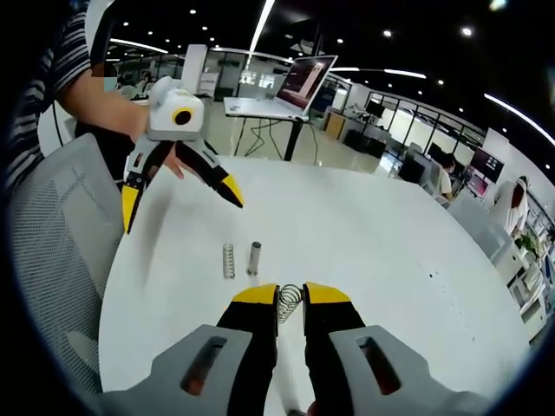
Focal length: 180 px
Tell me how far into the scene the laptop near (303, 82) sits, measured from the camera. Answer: 56.9 cm
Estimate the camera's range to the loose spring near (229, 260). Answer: 23.9 cm
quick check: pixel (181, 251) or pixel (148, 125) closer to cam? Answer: pixel (148, 125)
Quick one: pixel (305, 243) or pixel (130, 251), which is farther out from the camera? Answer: pixel (305, 243)
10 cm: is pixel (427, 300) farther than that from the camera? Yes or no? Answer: yes
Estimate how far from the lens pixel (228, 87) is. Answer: 438.5 cm
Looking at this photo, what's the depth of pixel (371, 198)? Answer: 53.4 cm
